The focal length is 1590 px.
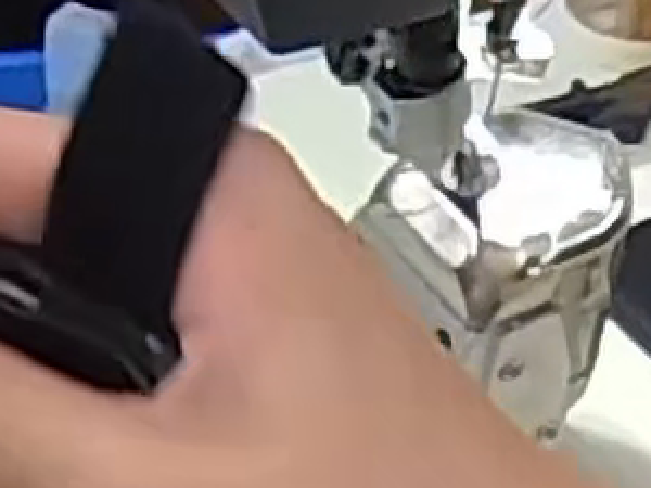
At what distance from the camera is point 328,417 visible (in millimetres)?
232

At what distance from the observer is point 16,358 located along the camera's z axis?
236mm

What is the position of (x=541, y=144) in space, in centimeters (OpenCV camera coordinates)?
(5.6, -2.6, 40.9)

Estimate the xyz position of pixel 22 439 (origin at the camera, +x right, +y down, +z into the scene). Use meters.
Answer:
(-0.041, 0.027, 0.231)

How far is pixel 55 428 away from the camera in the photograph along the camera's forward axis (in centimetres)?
23.2

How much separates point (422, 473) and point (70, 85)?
94.1cm

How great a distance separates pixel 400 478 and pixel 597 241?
0.561 ft

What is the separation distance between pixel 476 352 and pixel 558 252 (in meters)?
0.03

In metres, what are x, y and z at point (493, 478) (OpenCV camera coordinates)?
(0.025, 0.036, 0.242)

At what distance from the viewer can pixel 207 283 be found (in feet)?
0.76

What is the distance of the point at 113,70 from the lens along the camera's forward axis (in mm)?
226

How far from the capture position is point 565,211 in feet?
1.35

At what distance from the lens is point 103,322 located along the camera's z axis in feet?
0.80

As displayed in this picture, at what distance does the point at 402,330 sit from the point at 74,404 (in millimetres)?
49

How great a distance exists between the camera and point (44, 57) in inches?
44.99

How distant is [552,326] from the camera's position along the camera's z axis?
0.40 m
